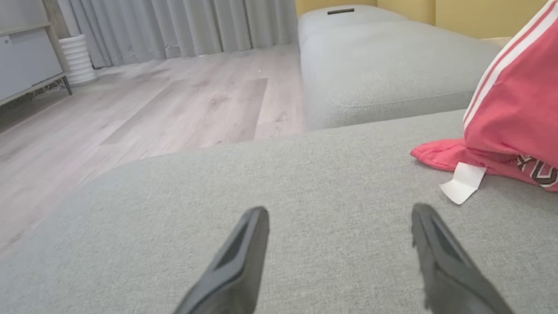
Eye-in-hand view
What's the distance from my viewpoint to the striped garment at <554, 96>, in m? Its depth is about 0.250 metres.
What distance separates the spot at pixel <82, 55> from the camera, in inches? It's about 126.4 inches away.
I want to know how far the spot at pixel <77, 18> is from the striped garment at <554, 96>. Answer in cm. That's roughly 433.4 centimetres.
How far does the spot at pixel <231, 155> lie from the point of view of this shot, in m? 0.490 metres or so.
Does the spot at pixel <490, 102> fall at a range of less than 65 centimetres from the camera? Yes
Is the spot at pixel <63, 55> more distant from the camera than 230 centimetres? Yes
